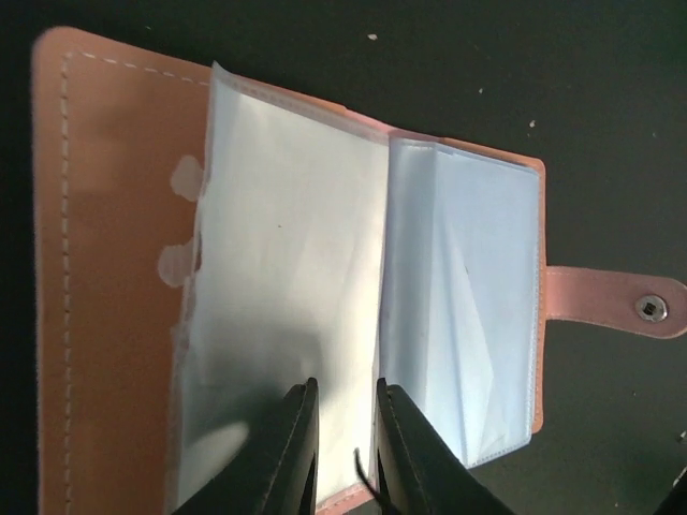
- deeper object, pixel [482, 220] vs pixel [5, 245]: Pixel [482, 220].
- pixel [158, 296] distance from lens: 0.08 meters.
- pixel [472, 138] or pixel [215, 184] farther away: Pixel [472, 138].
- farther of pixel [119, 100] and pixel [564, 38]: Pixel [564, 38].
- d(pixel [158, 296], pixel [564, 38]): 0.18 meters.
